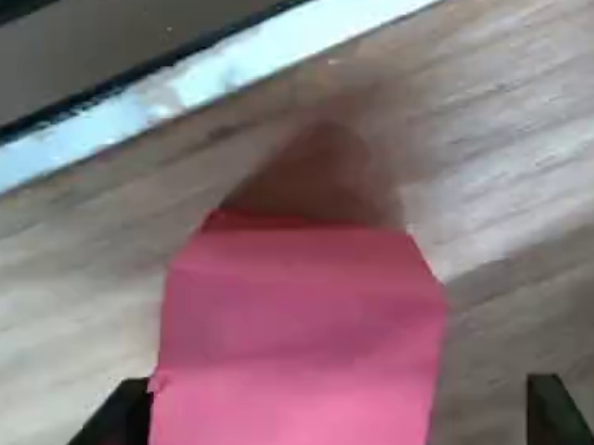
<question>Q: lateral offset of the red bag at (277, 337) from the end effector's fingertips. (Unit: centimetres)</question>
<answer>left: 1.3 centimetres</answer>
